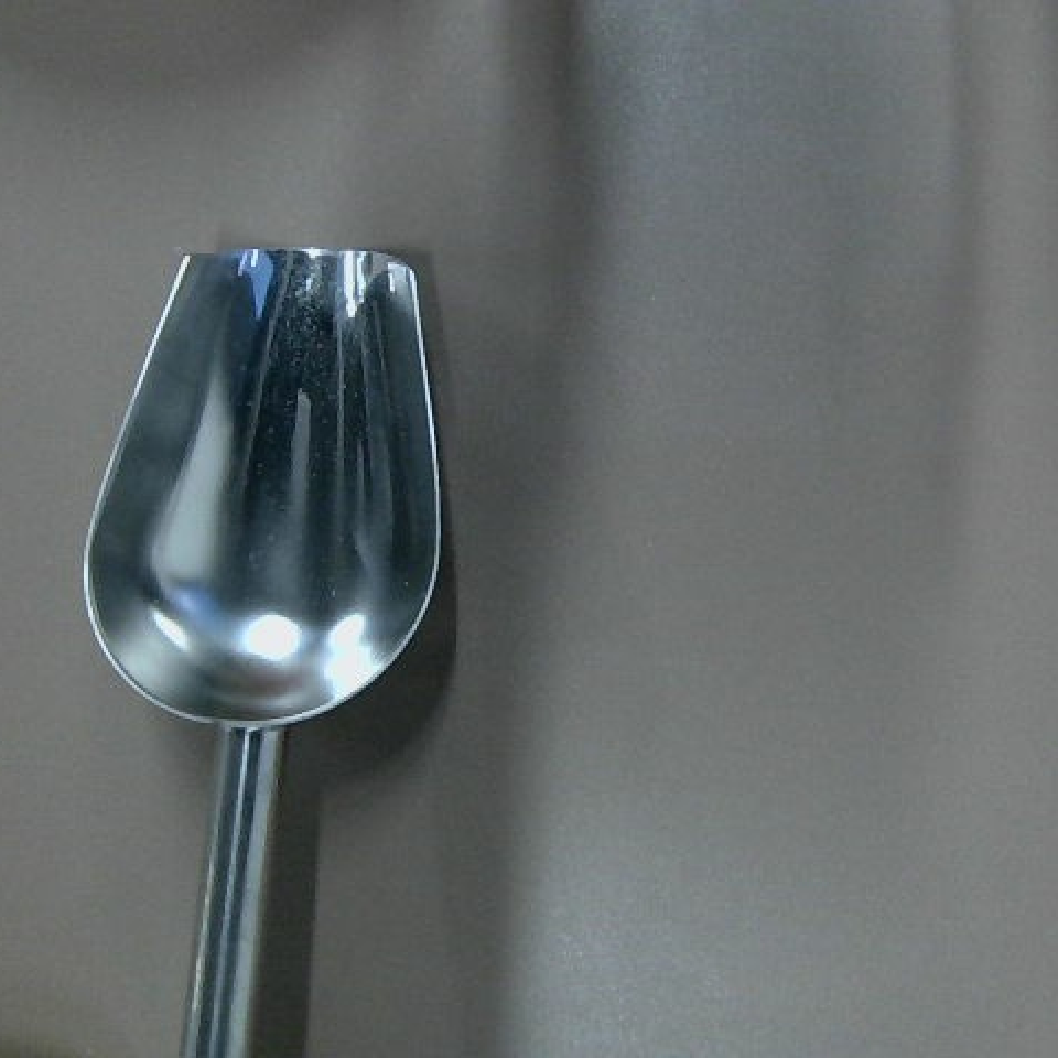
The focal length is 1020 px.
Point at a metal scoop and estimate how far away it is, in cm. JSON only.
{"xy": [267, 527], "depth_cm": 29.3}
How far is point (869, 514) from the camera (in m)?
0.314
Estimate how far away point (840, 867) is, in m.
0.312
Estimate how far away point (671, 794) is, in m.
0.314
